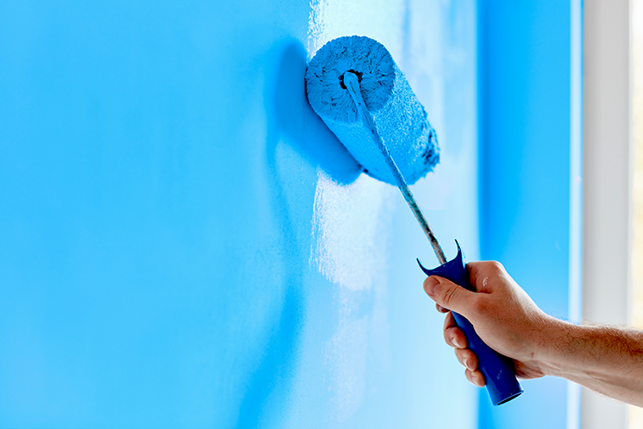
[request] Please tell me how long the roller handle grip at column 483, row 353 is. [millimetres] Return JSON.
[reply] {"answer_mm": 123}
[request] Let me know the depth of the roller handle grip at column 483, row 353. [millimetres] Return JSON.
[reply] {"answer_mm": 450}
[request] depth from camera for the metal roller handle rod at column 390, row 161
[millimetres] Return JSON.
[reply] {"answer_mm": 458}
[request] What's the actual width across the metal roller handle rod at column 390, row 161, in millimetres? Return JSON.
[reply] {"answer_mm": 6}
